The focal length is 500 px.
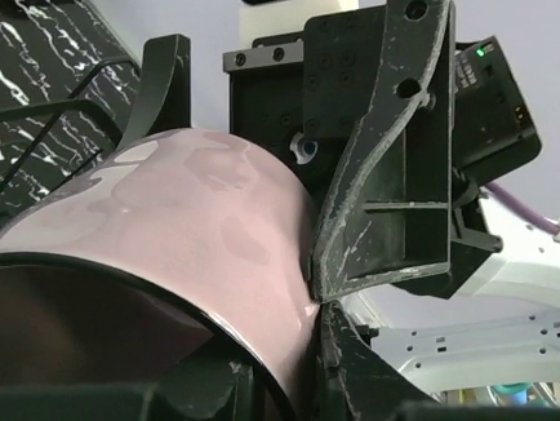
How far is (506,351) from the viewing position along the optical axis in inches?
17.13

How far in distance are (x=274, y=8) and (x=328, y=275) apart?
15.2 cm

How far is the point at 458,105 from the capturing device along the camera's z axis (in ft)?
0.835

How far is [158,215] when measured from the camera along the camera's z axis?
0.352ft

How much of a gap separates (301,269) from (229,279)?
0.030 metres

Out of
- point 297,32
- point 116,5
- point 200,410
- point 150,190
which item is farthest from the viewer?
point 116,5

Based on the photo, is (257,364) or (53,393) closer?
(53,393)

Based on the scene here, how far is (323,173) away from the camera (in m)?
0.212

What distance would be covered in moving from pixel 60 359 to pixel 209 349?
6.5 centimetres

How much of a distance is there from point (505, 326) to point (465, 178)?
23.5cm

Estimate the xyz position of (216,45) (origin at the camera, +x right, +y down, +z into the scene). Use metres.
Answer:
(-0.093, -0.241, 0.759)

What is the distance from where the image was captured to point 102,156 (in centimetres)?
57.0

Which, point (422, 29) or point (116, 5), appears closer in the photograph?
point (422, 29)

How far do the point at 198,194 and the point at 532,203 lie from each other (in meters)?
0.671

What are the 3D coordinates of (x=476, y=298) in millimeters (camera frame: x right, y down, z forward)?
(307, 138, 764)

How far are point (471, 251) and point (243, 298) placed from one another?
243 millimetres

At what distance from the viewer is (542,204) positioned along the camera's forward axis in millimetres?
678

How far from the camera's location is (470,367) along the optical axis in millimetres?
444

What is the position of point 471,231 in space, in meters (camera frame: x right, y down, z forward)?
(0.122, 0.014, 0.315)

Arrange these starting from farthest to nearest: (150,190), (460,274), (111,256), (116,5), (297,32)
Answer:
(116,5) > (460,274) > (297,32) > (150,190) > (111,256)

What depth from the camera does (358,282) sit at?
15.0 cm

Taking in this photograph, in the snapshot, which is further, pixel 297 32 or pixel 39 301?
pixel 297 32

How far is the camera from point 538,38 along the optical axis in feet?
1.983
